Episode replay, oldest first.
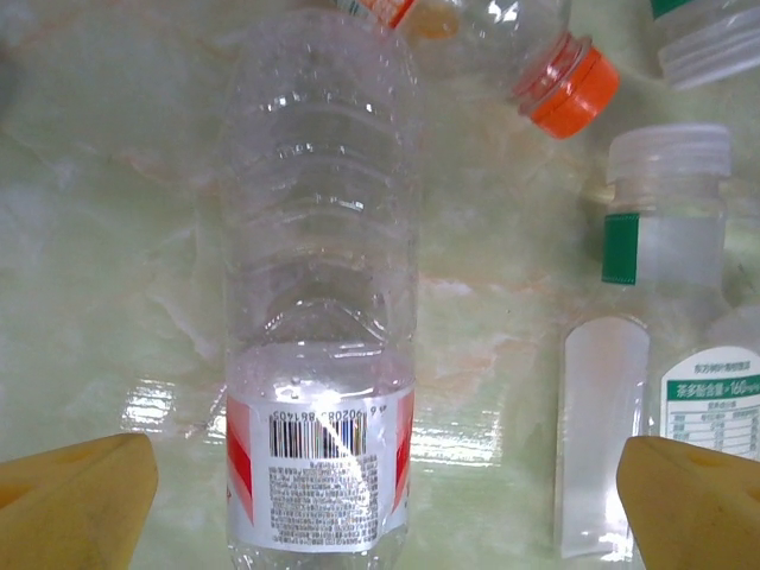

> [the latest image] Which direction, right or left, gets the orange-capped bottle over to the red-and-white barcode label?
Left
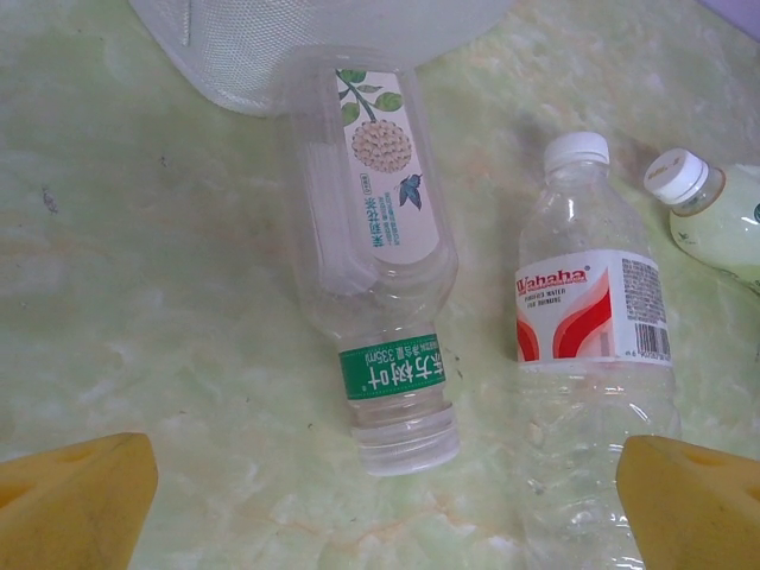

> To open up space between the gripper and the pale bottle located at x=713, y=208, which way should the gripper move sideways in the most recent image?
Left
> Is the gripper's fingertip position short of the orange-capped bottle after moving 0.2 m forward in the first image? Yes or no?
No
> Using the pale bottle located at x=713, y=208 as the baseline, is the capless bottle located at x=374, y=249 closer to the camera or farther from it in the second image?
Closer
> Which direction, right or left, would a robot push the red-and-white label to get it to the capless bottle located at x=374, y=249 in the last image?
Left
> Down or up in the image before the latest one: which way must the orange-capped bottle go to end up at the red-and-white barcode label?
Down
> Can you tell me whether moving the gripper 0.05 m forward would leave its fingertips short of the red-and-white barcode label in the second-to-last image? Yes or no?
No
